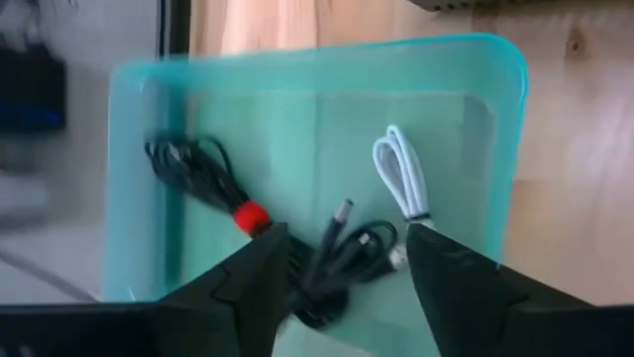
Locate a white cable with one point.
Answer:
[401,174]

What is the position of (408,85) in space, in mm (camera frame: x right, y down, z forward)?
(52, -55, 186)

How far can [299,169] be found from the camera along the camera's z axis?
226 millimetres

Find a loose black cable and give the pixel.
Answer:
(342,258)

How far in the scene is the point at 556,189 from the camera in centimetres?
15.5

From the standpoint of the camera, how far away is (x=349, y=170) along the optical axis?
0.208m

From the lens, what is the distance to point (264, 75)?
23.3cm

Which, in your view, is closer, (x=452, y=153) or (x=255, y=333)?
(x=255, y=333)

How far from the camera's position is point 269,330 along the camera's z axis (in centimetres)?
8.1

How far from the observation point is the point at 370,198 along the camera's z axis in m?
0.201

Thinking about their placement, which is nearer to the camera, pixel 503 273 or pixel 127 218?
pixel 503 273

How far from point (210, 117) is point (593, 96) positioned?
0.248 metres

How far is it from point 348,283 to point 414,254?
97 mm

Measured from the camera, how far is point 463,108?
174 mm

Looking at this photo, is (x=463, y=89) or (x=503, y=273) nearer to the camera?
(x=503, y=273)

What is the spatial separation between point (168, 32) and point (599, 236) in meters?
0.330

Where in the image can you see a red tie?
(251, 217)

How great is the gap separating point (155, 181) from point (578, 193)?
275 mm

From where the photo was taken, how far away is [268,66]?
0.748 ft

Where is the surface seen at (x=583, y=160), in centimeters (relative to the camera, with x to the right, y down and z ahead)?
(12.5, -1.0, 15.0)
